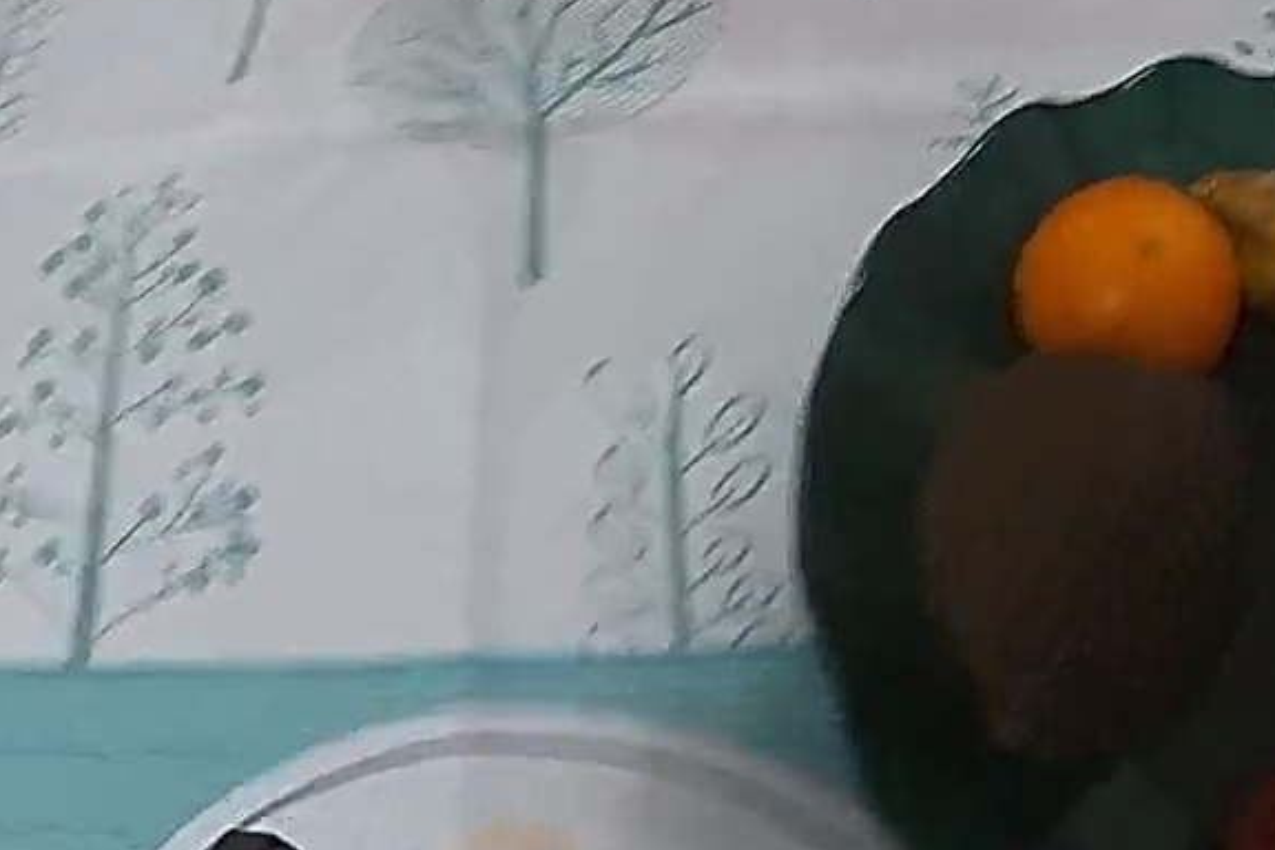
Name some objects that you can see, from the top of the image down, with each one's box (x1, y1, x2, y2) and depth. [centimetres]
- orange fruit: [1012, 175, 1242, 374]; 25.8 cm
- brown avocado: [916, 354, 1246, 761]; 21.4 cm

